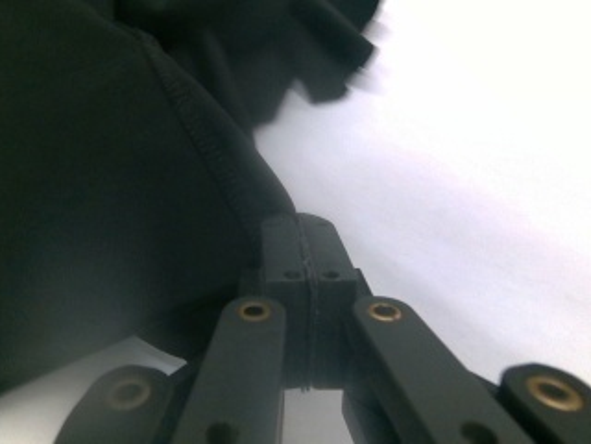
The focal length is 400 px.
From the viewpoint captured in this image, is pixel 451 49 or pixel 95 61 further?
pixel 451 49

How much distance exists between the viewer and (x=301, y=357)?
80mm

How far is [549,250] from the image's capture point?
154 mm

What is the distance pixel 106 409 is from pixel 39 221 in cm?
7.4

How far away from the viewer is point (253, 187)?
4.71 inches

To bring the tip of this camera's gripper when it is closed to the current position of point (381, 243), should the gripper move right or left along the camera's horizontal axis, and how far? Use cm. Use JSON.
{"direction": "right", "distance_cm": 3.3}

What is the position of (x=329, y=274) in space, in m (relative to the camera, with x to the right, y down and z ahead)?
(0.007, 0.011, 0.083)

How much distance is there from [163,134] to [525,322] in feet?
0.424

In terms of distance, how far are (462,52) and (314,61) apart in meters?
0.082

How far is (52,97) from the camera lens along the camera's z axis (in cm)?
11.8

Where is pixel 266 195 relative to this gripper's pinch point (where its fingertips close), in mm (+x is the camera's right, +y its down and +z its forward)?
(-7, -14, 8)

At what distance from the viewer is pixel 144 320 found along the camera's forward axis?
0.098 meters

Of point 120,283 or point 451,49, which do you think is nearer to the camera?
point 120,283

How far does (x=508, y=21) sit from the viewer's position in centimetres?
23.9

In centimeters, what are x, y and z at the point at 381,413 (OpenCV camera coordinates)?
(1.3, 3.0, 6.5)

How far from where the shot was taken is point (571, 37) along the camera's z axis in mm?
234

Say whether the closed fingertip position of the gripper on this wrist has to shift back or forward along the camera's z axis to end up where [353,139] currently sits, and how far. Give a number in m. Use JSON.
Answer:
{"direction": "forward", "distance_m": 0.064}

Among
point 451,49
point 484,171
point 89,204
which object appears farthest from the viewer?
point 451,49

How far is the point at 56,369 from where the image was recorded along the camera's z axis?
9.7 centimetres

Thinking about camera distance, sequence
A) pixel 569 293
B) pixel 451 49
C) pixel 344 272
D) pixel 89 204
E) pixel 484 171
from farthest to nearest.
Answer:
pixel 451 49 > pixel 484 171 > pixel 569 293 > pixel 89 204 > pixel 344 272

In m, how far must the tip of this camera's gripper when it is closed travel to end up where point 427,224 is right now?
0.066

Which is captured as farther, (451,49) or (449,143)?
(451,49)

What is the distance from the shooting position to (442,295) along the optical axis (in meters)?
0.140

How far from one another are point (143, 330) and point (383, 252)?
8.6 centimetres

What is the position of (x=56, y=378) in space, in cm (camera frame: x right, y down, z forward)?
(-6.2, 4.1, 9.9)

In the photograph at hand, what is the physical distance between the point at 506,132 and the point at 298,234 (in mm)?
134

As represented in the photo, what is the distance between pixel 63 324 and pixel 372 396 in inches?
2.99
